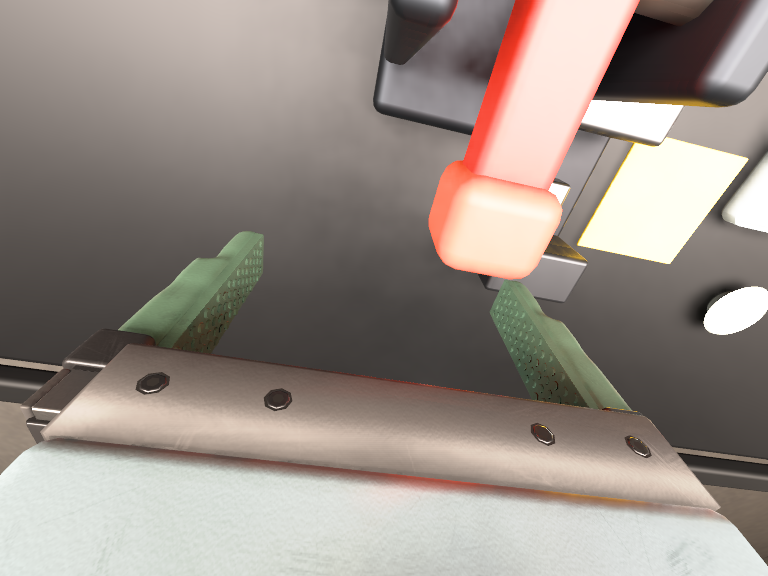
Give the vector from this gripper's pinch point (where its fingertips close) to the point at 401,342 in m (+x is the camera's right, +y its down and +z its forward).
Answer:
(0.020, 0.068, 0.219)

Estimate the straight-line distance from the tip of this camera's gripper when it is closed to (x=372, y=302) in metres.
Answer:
0.192

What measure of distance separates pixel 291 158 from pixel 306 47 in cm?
7.7

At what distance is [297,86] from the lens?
24.1cm

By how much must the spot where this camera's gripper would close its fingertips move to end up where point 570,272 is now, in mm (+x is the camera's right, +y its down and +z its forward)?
(140, -6, 93)

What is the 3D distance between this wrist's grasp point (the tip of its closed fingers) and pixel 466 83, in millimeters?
154

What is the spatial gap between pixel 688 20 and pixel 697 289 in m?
0.357

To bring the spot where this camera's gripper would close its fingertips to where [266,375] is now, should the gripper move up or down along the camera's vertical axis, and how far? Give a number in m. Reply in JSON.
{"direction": "down", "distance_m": 0.022}

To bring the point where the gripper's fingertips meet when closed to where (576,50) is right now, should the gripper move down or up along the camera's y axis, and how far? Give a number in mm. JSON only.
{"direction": "up", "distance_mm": 55}

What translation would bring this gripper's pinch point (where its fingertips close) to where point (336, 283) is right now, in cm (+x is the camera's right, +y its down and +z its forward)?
(-4.9, 0.1, 17.8)

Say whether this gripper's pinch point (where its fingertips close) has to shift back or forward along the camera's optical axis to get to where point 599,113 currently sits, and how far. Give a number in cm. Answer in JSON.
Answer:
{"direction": "forward", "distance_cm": 3.7}

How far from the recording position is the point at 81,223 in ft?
0.967

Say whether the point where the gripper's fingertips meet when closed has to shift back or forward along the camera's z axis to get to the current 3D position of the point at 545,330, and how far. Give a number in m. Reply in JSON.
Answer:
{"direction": "back", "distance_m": 0.031}

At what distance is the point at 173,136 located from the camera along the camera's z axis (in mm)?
258

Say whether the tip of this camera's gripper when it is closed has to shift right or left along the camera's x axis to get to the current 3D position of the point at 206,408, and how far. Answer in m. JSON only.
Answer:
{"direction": "left", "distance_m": 0.029}

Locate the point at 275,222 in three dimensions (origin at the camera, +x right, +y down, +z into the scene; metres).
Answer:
(-0.099, -0.060, 0.296)

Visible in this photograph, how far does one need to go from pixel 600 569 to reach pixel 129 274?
400mm

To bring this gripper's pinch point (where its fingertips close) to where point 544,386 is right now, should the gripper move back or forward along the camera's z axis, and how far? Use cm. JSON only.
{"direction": "back", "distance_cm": 4.1}

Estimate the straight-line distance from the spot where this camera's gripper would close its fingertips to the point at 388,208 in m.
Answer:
0.152

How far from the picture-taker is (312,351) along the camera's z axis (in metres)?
0.378
